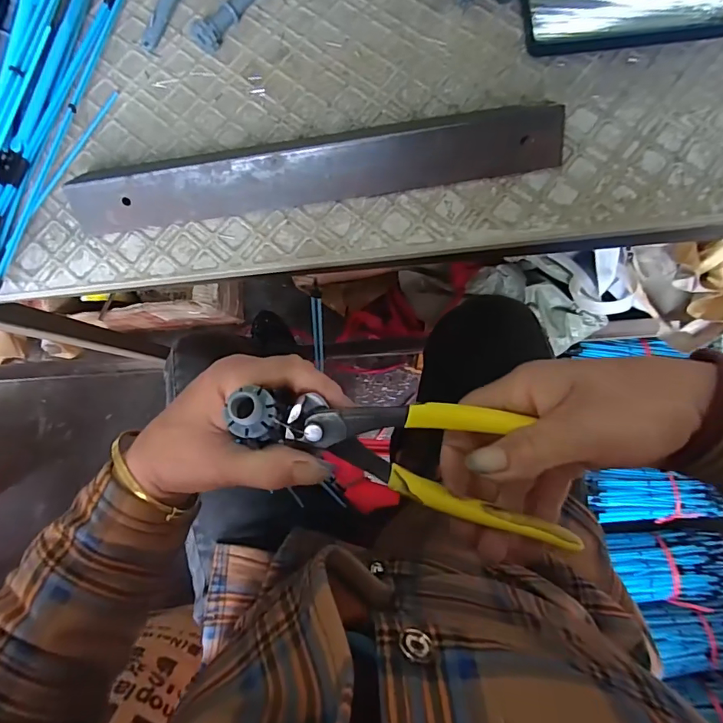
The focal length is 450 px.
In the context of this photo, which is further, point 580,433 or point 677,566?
point 677,566

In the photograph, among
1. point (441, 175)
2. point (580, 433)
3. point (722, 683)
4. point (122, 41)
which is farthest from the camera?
point (722, 683)

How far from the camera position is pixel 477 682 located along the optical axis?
0.603 ft

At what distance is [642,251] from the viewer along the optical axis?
793mm

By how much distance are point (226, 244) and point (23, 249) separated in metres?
0.143

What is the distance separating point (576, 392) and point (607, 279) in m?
0.702

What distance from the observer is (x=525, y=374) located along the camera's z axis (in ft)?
0.763

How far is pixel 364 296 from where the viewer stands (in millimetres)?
1052

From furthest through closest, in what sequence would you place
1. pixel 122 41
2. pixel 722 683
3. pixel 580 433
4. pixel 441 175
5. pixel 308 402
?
pixel 722 683
pixel 122 41
pixel 441 175
pixel 308 402
pixel 580 433

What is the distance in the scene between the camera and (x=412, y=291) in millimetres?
976

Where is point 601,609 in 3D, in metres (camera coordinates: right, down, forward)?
(0.185, 0.191, 0.376)

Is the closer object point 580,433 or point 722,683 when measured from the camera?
point 580,433

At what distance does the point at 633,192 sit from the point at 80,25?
399mm

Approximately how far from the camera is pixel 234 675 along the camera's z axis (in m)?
0.234

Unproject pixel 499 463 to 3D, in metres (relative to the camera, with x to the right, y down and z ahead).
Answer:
(0.063, 0.046, 0.218)

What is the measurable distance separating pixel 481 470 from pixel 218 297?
790 millimetres

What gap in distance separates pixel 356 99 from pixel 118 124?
173 mm

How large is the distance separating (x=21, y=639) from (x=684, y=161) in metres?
0.471

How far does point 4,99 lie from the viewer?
27.6 centimetres

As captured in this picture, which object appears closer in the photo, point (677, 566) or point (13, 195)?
point (13, 195)

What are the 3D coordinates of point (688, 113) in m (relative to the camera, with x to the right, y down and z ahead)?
(0.207, -0.159, 0.287)

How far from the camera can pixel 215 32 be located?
299 millimetres

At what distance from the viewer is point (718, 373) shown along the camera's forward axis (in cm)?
21.3
